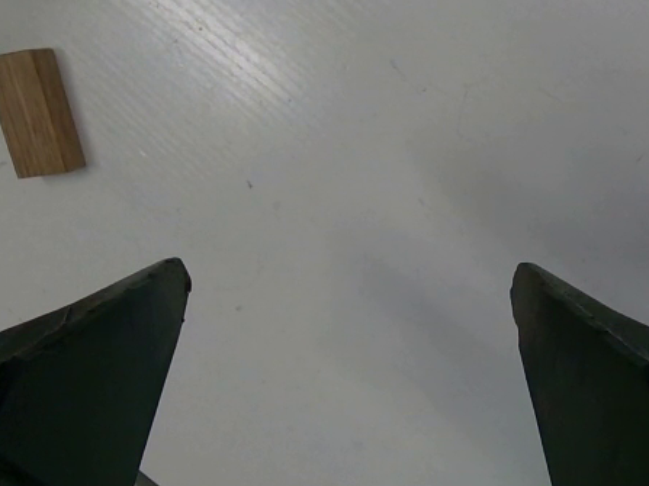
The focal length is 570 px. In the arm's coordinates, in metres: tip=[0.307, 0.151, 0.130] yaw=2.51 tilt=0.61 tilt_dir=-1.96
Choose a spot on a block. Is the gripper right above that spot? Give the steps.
Block: at (25, 81)
Where the gripper would land: (403, 171)
Error right in the picture ≈ -0.177 m
Error up in the picture ≈ 0.040 m
Picture right, in the arm's axes = (cos(yaw), sin(yaw)) = (cos(2.51), sin(2.51)) = (-0.807, 0.590)
Picture up, in the arm's axes = (-sin(yaw), cos(yaw)) = (-0.590, -0.807)
Move = error right * picture right + error up * picture up = -0.177 * (-0.807, 0.590) + 0.040 * (-0.590, -0.807) = (0.119, -0.137) m
New position = tip + move = (0.307, 0.151) + (0.119, -0.137) = (0.426, 0.014) m
Length of the move = sqrt(0.119^2 + (-0.137)^2) = 0.181 m
Lined up (within 0.02 m)? 0.181 >= 0.02, so no
